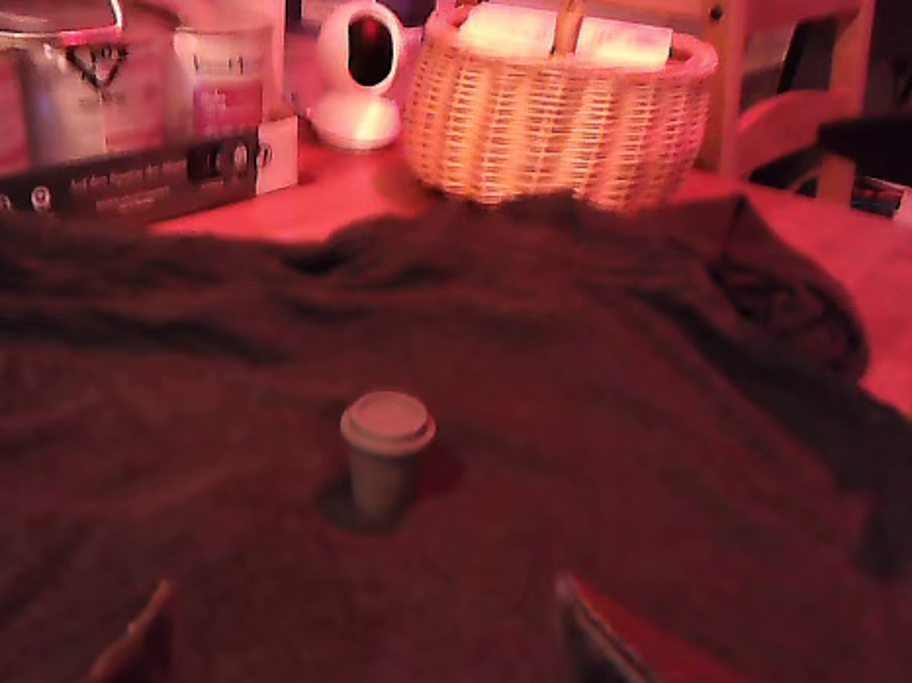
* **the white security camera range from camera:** 0.769m
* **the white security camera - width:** 0.065m
